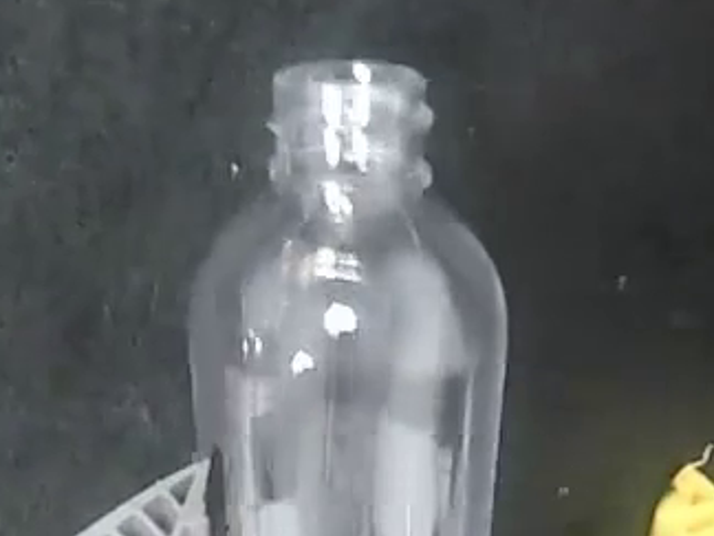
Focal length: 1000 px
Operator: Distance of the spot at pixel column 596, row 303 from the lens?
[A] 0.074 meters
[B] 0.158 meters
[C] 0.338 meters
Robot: [B]
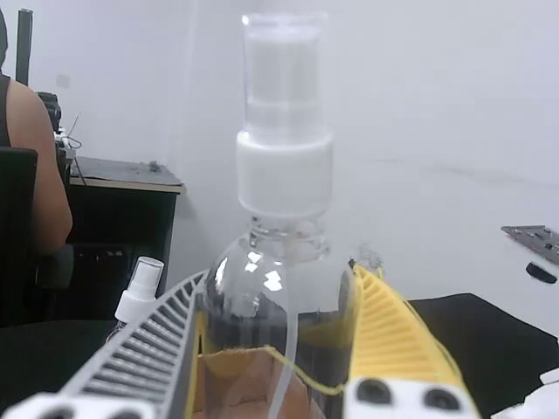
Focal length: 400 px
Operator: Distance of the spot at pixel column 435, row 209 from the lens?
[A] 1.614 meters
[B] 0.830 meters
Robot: [B]
